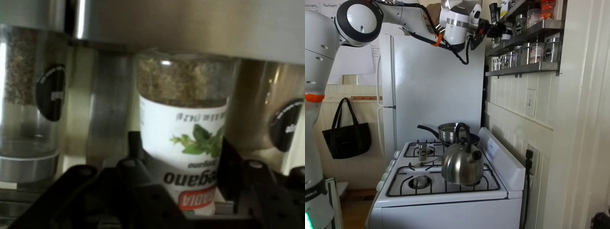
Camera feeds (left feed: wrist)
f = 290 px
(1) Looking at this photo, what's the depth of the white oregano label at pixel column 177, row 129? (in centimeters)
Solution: 13.1
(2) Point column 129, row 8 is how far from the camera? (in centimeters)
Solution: 10.5
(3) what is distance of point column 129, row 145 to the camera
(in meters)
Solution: 0.146
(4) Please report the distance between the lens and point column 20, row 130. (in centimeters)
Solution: 14.5
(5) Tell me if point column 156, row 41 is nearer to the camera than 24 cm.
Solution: yes
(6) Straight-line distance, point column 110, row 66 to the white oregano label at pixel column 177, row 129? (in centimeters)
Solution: 7.9
